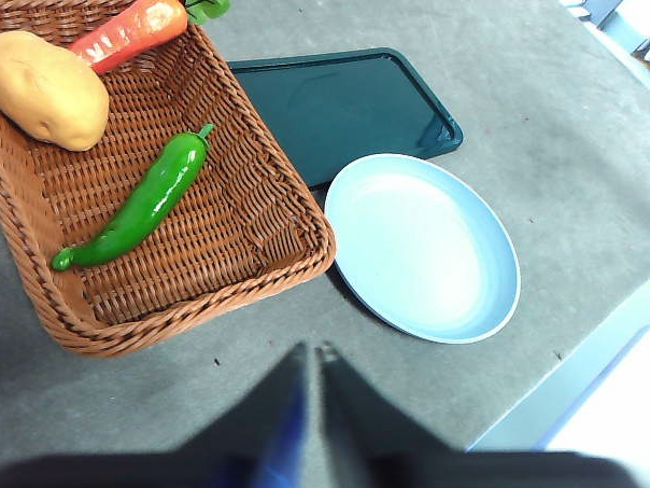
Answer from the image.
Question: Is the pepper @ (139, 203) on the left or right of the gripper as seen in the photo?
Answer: left

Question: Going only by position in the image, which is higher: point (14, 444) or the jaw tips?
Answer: the jaw tips

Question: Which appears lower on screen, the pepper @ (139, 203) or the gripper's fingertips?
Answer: the gripper's fingertips

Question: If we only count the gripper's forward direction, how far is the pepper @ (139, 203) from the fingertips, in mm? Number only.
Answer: 231

